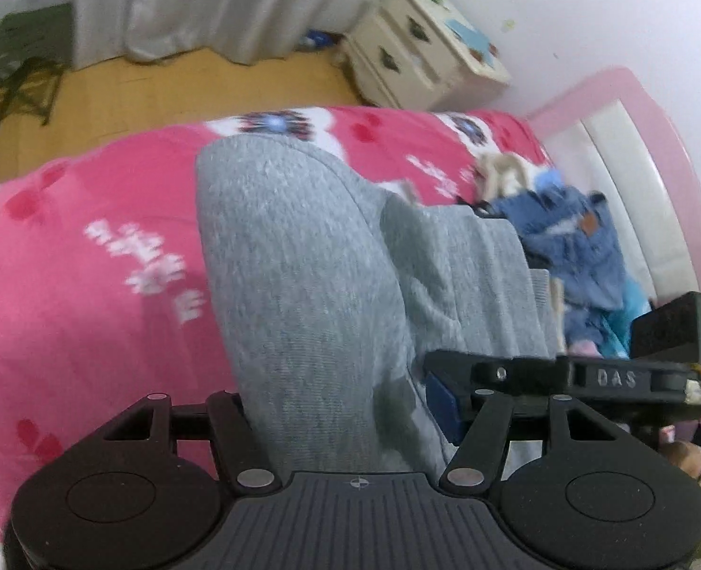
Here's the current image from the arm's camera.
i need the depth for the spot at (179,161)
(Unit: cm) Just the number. 42
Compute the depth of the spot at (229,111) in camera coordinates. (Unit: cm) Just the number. 108
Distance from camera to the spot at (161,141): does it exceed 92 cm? no
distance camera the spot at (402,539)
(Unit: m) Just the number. 0.05
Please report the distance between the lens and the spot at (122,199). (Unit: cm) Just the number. 37
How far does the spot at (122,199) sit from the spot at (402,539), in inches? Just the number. 18
